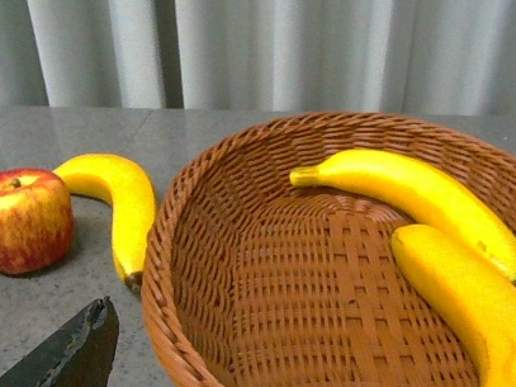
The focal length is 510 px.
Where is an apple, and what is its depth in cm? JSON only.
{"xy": [17, 208], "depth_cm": 33.0}
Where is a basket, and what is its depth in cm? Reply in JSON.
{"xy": [287, 327], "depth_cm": 29.6}
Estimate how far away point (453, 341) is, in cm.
28.5
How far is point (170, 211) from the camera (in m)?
0.31
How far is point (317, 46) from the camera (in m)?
0.63
